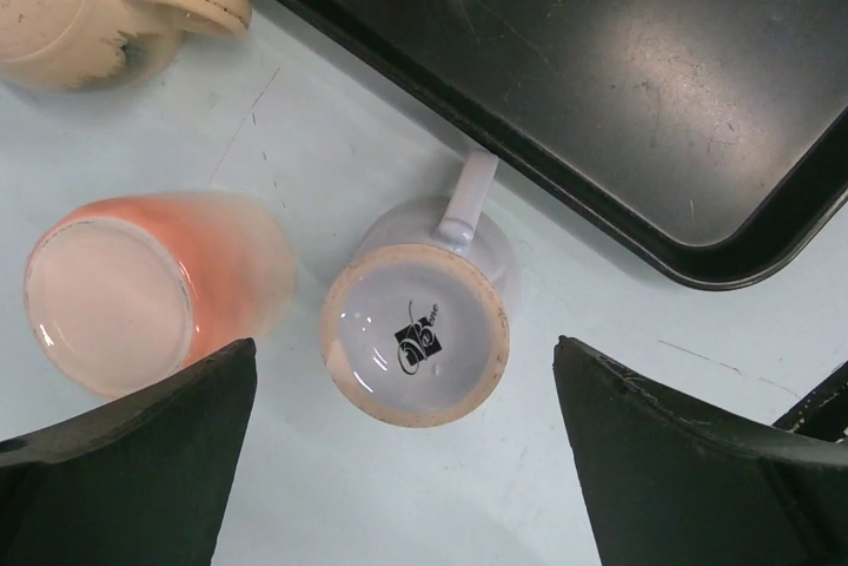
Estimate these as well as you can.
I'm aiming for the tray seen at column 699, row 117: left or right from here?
Right, that's it.
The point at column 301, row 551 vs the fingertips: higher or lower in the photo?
The point at column 301, row 551 is lower in the photo.
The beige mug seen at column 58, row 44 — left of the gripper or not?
Yes
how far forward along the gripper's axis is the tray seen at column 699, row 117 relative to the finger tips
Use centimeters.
12.7 centimeters more.
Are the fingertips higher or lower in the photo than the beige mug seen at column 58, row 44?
In the photo, the fingertips appear lower than the beige mug seen at column 58, row 44.
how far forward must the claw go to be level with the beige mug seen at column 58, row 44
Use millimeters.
Roughly 117 millimeters.
